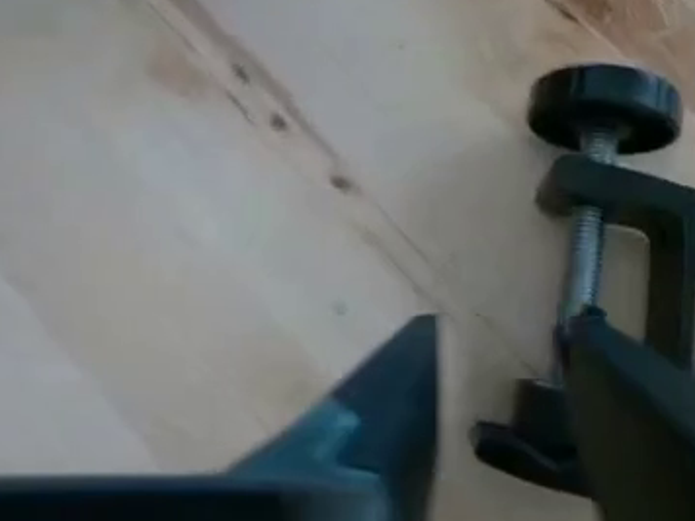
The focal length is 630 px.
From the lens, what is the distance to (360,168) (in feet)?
0.613

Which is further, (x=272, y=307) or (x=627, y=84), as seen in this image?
(x=272, y=307)

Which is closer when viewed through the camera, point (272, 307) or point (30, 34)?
point (272, 307)

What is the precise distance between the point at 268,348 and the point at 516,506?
7.8 cm

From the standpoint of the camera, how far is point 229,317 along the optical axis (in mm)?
182

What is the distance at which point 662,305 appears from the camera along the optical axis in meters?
0.143

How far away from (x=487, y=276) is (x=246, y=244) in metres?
0.069

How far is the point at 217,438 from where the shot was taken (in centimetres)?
17.6

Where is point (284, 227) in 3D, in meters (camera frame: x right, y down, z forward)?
(-0.017, -0.010, 0.186)

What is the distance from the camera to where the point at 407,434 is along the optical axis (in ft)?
0.230

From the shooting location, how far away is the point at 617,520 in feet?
0.258

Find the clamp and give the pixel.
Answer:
(641, 301)

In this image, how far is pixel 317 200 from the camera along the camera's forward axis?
186 millimetres

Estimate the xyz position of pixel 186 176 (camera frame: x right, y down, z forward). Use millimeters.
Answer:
(-46, -25, 193)

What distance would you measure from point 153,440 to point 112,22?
0.128m

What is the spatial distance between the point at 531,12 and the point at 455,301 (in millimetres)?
96

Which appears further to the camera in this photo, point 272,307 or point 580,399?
point 272,307

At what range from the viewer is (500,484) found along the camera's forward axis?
16.3cm
